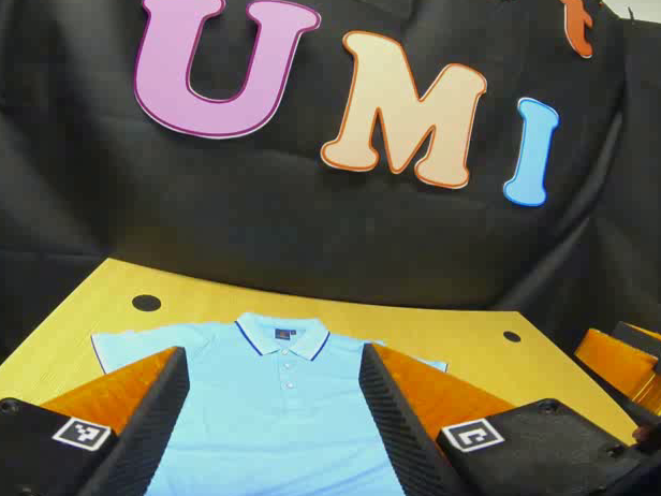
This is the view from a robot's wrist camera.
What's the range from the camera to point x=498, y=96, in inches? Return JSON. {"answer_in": 23.8}
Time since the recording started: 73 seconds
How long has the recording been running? 73 seconds
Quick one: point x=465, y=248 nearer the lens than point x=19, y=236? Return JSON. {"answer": false}
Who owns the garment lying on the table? Can't tell from the photo.
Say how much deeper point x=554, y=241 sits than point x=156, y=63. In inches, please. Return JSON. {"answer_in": 14.5}
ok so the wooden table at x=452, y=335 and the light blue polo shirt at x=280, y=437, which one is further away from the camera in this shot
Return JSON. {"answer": "wooden table"}
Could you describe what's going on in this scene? A light blue polo shirt lies spread out on a yellowish wood-look table, with a gripper's black and orange fingers reaching in from the bottom. Behind the table hangs a black cloth decorated with large colourful letters.
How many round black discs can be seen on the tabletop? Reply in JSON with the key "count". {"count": 2}
